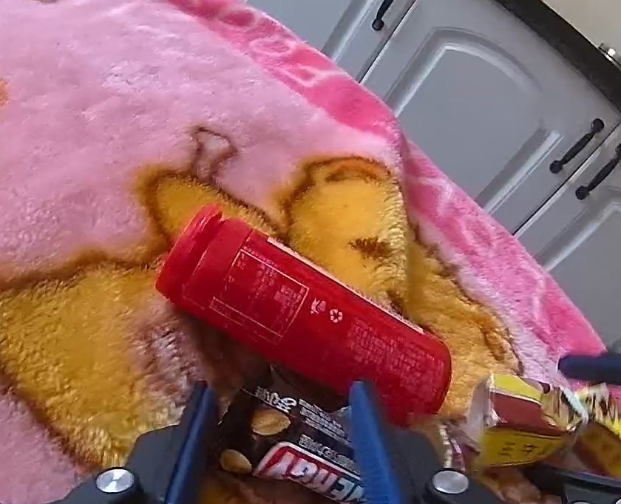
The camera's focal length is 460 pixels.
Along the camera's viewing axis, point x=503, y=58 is 65.9 cm out.
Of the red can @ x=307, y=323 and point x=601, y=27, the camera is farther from point x=601, y=27.
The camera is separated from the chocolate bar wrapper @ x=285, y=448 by 10.9 cm.
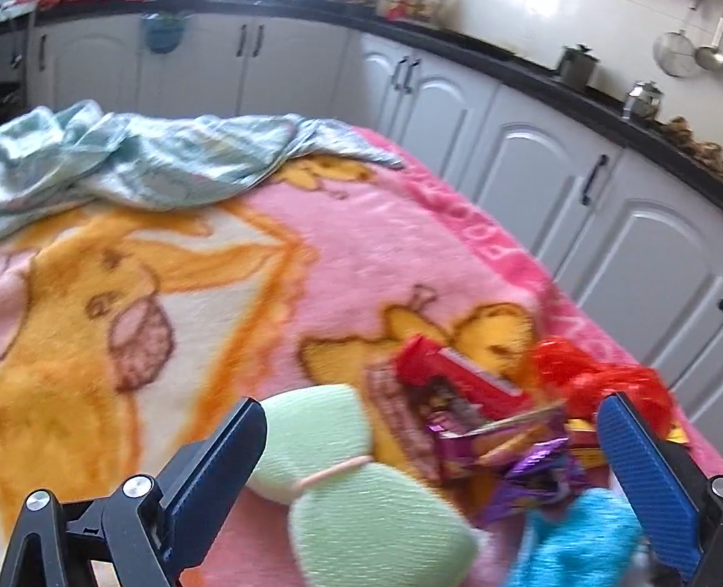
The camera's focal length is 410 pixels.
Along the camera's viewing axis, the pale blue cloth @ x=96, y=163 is 35.3 cm out.
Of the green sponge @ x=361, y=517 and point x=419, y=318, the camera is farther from point x=419, y=318.
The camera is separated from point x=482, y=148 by 103.7 cm.
